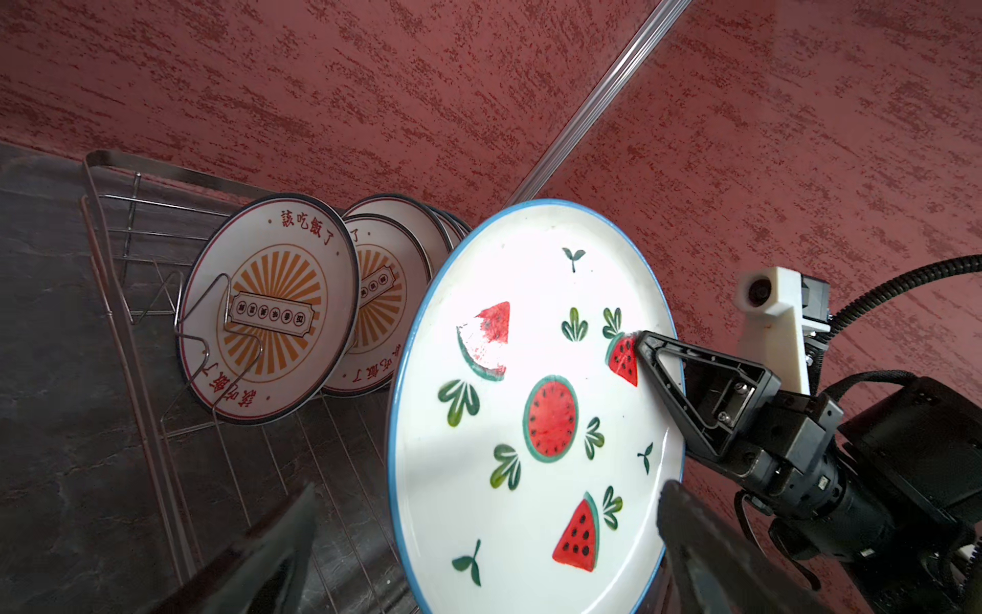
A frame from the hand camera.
Prompt: Would a gripper entering from the left border of the photo reach the plate at pixel (281, 246) sooner than one entering from the right border?
Response: Yes.

Prompt: If this picture were projected onto a screen, which side would the plate at pixel (281, 246) be on for the audience in front: left or right?
Response: Left.

